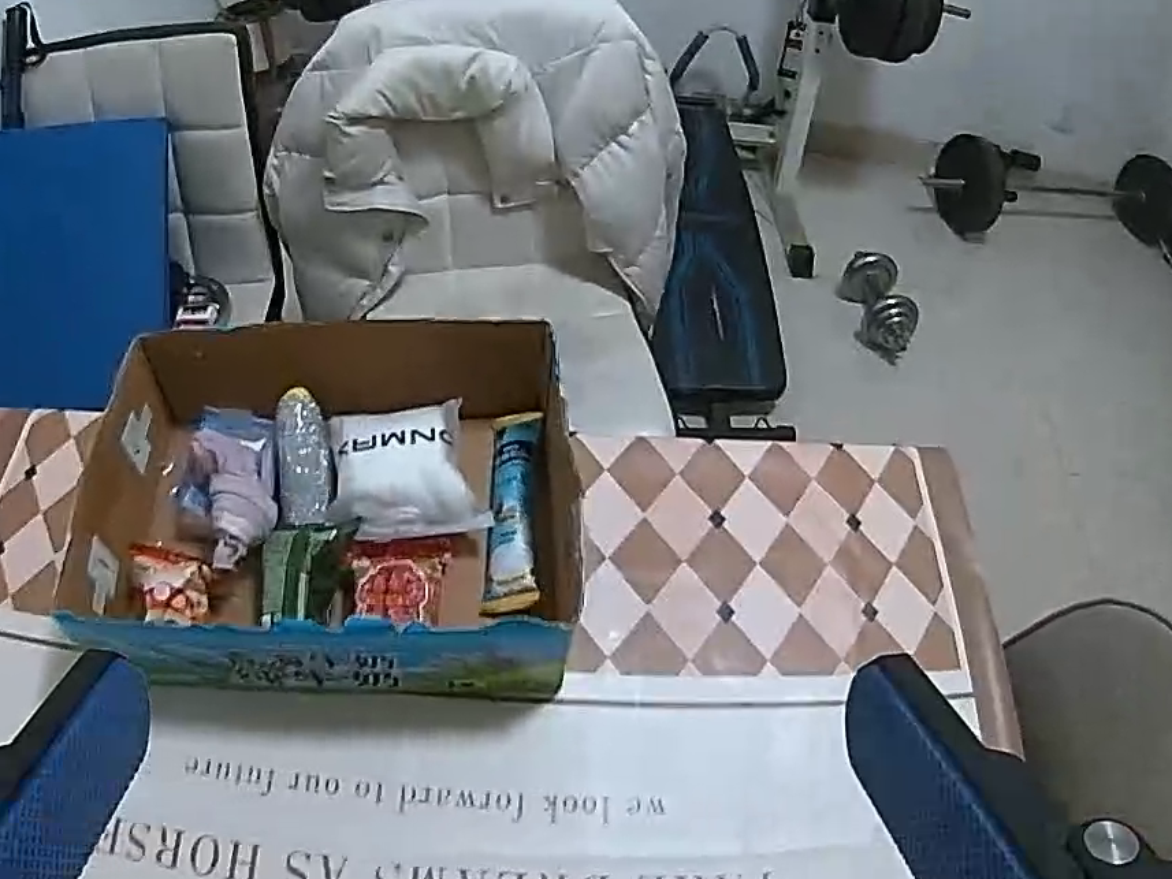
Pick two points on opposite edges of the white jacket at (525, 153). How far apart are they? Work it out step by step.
Actual span ≈ 58.7 cm
Edges: (269, 155), (682, 153)
Span in the image = √((682 − 269)² + (155 − 153)²) = 413 px
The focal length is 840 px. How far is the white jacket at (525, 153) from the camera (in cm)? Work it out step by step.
Depth = focal length × actual span ÷ span in the image = 840 × 58.7 ÷ 413 = 119.4 cm
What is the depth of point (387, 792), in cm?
50.2
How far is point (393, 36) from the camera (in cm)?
101.6
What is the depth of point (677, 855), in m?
0.47
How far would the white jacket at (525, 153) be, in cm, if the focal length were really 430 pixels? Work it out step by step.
Depth = focal length × actual span ÷ span in the image = 430 × 58.7 ÷ 413 = 61.1 cm
